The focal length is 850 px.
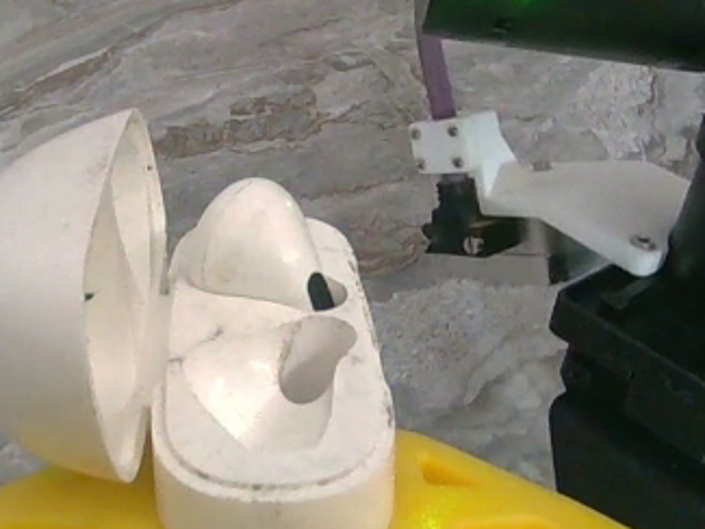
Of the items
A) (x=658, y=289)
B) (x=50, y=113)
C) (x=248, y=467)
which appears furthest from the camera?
(x=50, y=113)

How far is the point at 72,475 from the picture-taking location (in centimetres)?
7.6

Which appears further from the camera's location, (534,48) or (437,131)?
(437,131)

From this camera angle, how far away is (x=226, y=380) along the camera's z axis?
0.075m

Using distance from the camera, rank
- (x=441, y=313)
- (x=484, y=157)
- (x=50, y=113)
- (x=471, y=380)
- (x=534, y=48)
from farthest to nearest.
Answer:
(x=50, y=113)
(x=441, y=313)
(x=471, y=380)
(x=484, y=157)
(x=534, y=48)

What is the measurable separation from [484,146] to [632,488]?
3.73 inches

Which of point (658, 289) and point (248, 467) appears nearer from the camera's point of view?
point (248, 467)

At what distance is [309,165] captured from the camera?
0.423 m

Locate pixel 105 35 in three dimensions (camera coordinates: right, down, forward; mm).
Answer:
(-150, -138, 493)

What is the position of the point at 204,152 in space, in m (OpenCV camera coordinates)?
(-0.075, -0.057, 0.424)

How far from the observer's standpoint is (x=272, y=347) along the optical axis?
0.262 feet

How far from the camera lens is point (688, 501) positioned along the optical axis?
0.673 ft

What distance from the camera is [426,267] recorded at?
382 millimetres

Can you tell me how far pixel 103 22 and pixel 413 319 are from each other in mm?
286

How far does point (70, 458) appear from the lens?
0.224 ft

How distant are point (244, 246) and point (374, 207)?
1.058ft

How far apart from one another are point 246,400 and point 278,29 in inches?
18.42

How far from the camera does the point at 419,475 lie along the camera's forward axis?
7.9 cm

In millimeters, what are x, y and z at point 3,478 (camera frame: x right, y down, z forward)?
(-120, 74, 291)

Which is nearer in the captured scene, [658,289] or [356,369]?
[356,369]

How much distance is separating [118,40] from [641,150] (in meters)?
0.301

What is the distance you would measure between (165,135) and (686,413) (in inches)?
12.13

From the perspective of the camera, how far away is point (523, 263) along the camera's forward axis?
9.96 inches
